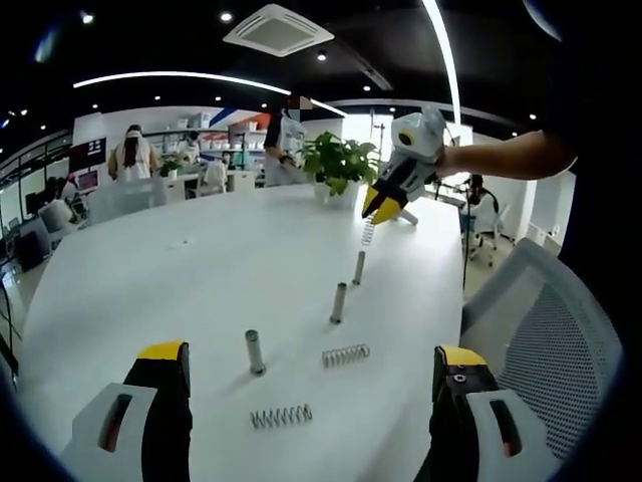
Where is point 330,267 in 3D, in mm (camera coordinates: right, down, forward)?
(26, 35, 409)

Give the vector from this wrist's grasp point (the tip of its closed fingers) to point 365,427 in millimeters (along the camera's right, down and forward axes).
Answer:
(40, 99, 20)

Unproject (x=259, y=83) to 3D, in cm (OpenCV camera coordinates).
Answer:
(-127.2, -365.4, 350.9)

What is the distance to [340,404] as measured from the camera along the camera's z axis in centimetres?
16.0

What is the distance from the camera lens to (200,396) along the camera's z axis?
145mm

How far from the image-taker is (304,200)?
1.02 metres

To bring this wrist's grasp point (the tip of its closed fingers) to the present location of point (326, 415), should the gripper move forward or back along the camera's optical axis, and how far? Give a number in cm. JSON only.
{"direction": "forward", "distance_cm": 3.3}

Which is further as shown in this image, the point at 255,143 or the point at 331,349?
the point at 255,143

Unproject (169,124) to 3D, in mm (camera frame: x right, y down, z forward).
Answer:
(-3283, -2783, 3235)

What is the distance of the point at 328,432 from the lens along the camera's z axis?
13.1 centimetres

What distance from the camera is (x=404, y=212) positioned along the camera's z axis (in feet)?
2.62

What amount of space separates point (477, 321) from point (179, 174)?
3520 millimetres

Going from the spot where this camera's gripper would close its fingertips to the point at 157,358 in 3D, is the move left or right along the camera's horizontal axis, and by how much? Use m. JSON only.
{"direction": "left", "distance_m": 0.073}

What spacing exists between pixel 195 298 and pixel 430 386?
336 mm

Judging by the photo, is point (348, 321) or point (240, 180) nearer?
point (348, 321)

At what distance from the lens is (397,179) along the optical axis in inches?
11.94

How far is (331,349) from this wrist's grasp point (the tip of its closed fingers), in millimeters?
125

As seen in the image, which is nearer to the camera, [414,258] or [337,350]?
[337,350]

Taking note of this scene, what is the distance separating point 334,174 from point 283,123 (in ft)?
2.96

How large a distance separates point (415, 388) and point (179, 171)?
3481 millimetres

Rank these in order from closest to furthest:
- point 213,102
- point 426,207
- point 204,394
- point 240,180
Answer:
point 204,394 < point 426,207 < point 240,180 < point 213,102

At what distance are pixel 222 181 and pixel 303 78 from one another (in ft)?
11.12

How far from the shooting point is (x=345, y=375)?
19.3 cm

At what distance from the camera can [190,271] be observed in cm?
34.8

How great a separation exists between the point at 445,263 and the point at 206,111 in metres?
5.45

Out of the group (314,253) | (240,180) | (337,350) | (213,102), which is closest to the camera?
(337,350)

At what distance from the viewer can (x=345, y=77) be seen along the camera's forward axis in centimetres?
354.2
